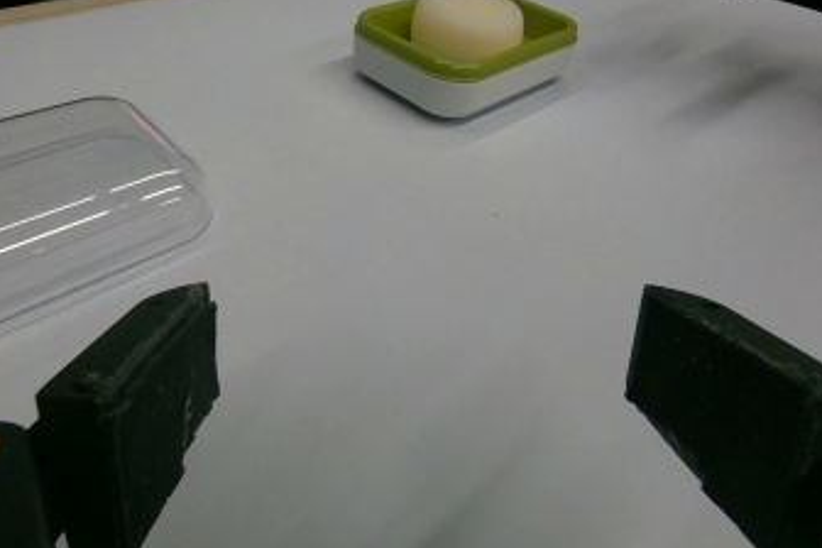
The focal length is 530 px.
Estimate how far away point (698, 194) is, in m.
0.290
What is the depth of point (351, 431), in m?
0.176
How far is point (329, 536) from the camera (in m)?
0.153
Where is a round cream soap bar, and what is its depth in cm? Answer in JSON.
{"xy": [468, 23], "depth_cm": 30.7}
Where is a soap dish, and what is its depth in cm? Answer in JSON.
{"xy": [451, 89], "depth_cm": 29.6}
